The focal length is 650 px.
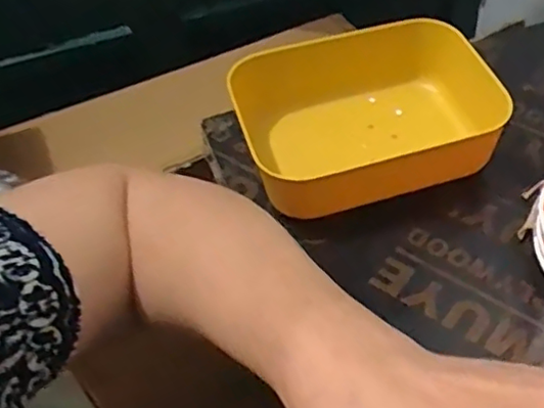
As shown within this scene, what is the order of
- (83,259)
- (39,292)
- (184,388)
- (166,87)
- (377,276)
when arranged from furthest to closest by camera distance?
1. (166,87)
2. (184,388)
3. (377,276)
4. (83,259)
5. (39,292)

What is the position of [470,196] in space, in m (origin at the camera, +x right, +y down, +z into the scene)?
(0.148, -0.005, 0.474)

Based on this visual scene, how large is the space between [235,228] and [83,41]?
3.835 ft

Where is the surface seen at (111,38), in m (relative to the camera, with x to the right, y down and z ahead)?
(-0.325, -0.341, 1.381)

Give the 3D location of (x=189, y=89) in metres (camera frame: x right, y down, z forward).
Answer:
(-0.148, -0.210, 1.215)

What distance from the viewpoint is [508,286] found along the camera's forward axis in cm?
41.8

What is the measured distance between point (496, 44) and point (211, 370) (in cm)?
52.0

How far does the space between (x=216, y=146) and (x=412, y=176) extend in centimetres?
17.3

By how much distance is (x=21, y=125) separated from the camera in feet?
3.826

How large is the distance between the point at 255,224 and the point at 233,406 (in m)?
0.653

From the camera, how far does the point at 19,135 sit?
117.6cm

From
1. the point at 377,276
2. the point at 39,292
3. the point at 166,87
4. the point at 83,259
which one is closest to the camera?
the point at 39,292

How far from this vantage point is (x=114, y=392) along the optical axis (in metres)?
0.830

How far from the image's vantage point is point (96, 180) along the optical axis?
0.348 metres

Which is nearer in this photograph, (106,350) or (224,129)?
(224,129)

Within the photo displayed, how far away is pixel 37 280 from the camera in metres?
0.287

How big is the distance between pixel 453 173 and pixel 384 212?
0.059 m

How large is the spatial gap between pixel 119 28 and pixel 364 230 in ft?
3.340

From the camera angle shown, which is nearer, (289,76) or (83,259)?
(83,259)

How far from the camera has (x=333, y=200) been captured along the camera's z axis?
0.458 meters

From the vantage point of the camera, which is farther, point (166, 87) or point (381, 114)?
point (166, 87)

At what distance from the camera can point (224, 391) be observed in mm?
873

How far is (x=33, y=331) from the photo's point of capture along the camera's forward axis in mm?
284
